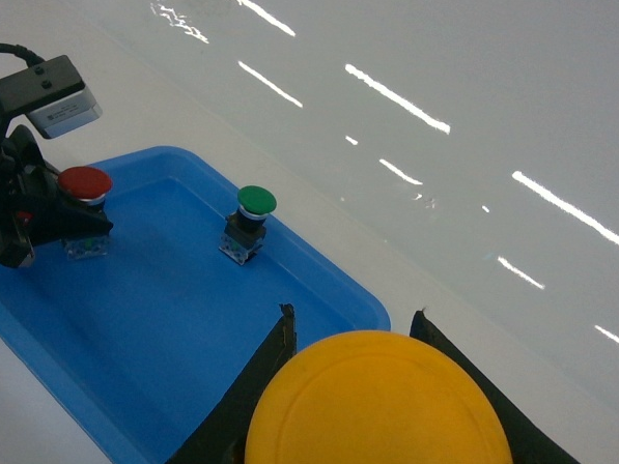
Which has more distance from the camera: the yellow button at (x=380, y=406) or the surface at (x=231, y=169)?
the surface at (x=231, y=169)
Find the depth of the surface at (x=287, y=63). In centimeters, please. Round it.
60 cm
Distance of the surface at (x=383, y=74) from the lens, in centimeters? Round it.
55 cm
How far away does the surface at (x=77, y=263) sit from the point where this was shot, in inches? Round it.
14 in
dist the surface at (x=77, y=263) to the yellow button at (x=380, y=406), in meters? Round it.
0.36 m
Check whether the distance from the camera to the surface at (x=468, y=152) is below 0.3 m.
no
